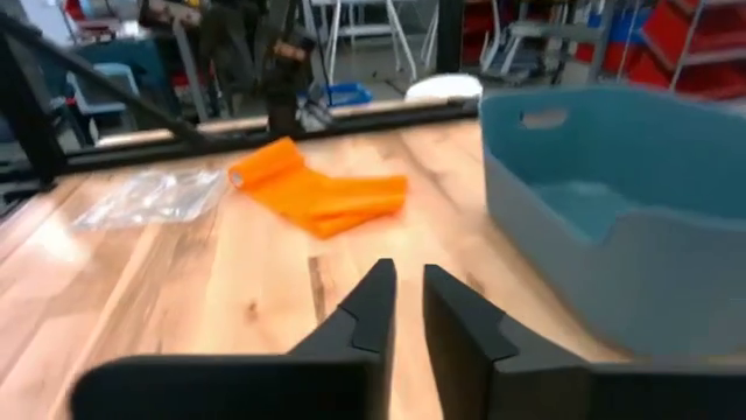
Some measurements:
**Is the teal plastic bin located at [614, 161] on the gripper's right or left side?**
right

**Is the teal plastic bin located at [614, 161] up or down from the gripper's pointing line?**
down

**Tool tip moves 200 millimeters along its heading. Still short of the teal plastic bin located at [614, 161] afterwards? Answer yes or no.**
yes

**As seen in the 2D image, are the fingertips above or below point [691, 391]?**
above

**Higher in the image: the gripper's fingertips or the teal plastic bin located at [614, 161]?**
the teal plastic bin located at [614, 161]

